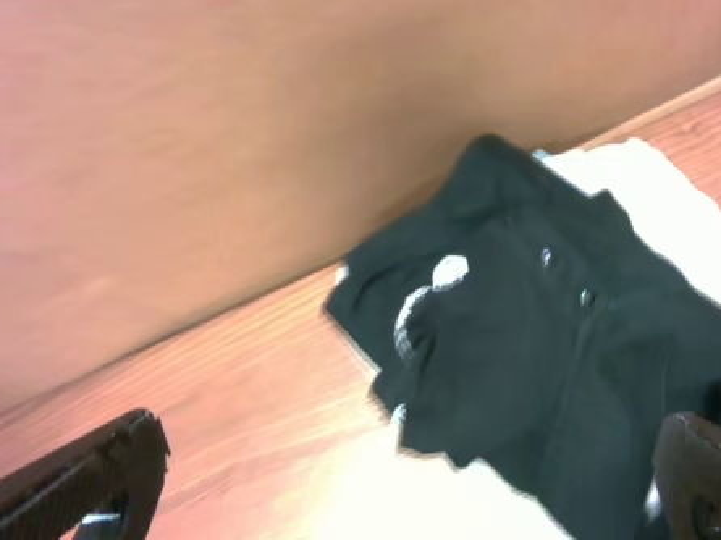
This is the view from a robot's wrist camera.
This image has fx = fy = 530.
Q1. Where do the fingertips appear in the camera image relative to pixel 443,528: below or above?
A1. The fingertips appear above pixel 443,528 in the camera image.

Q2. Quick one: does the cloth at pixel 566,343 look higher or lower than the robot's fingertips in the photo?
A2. The cloth at pixel 566,343 is higher in the photo.

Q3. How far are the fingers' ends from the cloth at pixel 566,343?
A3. Around 25.1 centimetres to the cloth at pixel 566,343.

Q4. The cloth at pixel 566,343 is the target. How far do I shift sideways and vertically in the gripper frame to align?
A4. The gripper should go 9.6 centimetres right and 11.8 centimetres down.

